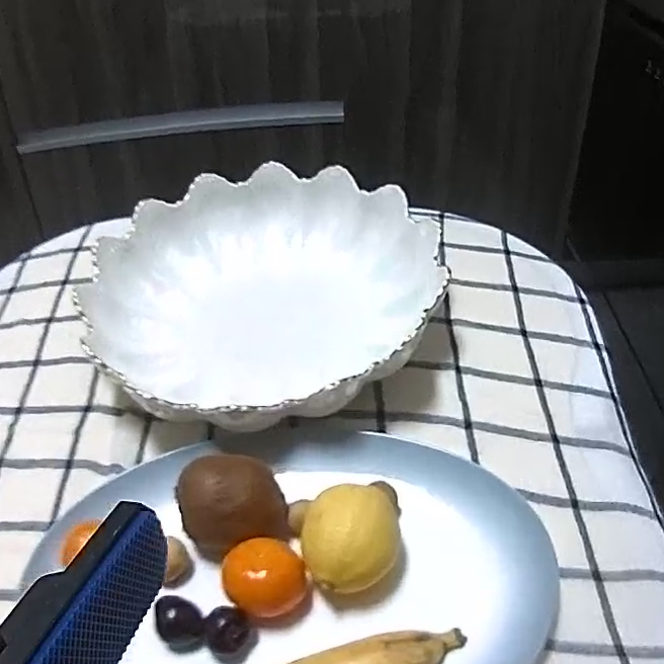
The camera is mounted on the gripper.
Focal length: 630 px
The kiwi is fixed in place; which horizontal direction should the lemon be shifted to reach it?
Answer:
left
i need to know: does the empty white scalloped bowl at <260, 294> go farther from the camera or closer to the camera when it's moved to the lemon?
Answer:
closer
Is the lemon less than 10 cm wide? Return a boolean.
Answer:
true
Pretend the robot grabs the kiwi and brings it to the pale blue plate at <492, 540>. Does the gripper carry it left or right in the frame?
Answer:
right
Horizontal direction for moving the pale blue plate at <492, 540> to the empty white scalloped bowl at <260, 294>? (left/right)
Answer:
left
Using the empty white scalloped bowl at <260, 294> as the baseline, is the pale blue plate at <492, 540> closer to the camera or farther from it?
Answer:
closer
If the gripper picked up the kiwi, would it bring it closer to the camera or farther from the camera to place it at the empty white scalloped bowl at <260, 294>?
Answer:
farther
